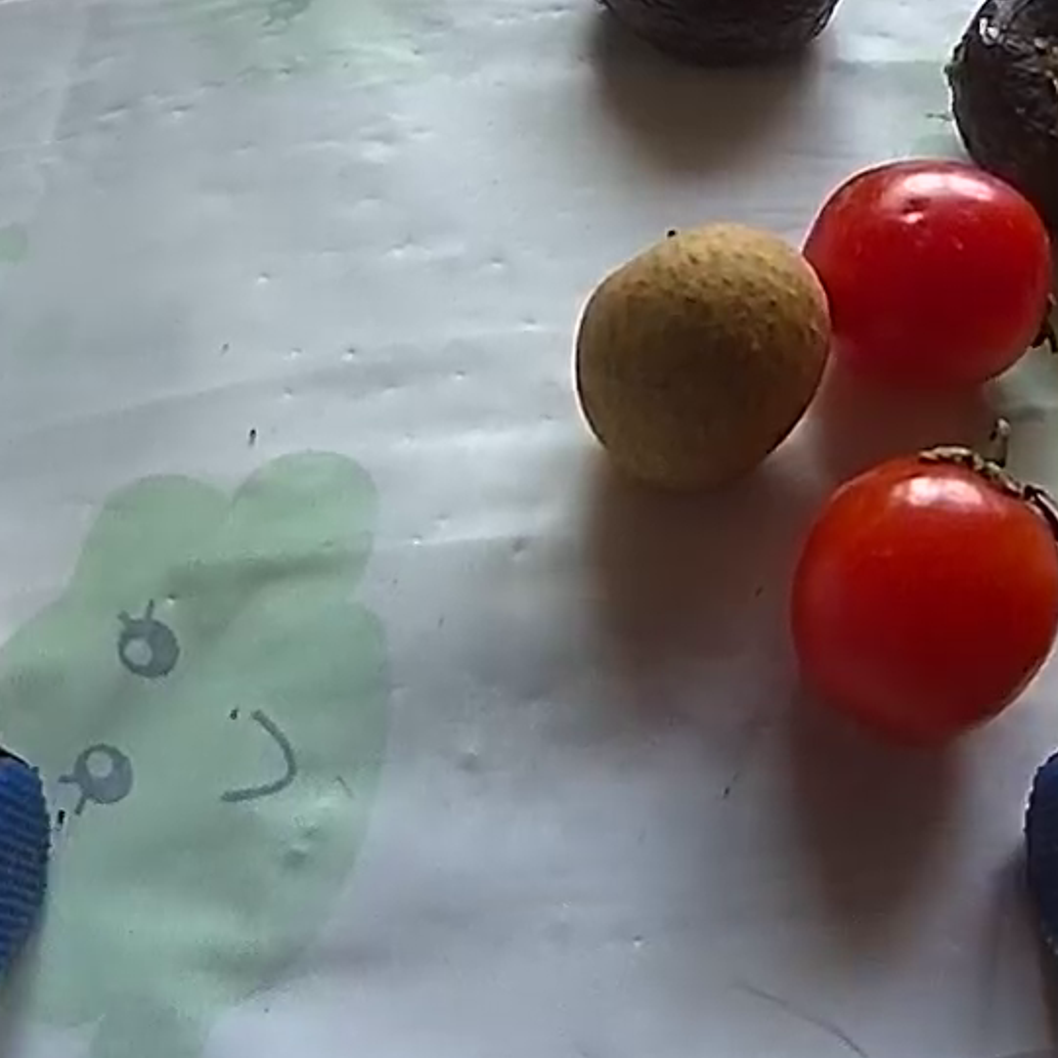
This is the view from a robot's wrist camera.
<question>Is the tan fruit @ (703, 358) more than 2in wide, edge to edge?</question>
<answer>no</answer>
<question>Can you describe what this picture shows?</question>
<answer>Two red tomatoes, a round tan fruit and parts of two dark, rough-looking round objects sit on a pale sheet printed with a smiling green cartoon figure, with blue gripper tips at the left and right edges.</answer>
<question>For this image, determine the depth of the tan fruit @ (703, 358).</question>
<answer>4.4in.</answer>
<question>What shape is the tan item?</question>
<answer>It is roughly round, like a ball.</answer>
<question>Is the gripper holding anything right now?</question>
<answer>No, its blue tips are apart with nothing held between them.</answer>
